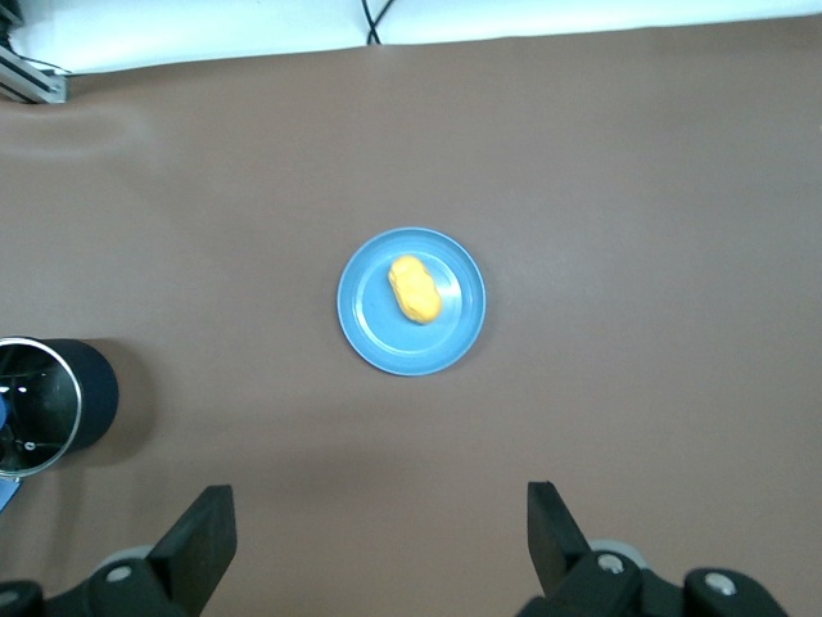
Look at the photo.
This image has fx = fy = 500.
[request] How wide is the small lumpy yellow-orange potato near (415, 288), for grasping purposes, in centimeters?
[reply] About 5.3 cm.
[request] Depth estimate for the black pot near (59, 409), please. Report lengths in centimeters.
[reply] About 66.2 cm.
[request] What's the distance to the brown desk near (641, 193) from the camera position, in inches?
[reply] About 26.9 in.
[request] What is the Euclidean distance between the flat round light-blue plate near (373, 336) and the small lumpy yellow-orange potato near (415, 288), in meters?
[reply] About 0.095 m.
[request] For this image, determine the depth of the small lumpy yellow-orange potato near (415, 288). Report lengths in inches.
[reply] About 24.9 in.
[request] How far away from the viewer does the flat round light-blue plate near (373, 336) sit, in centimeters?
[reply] About 67.5 cm.
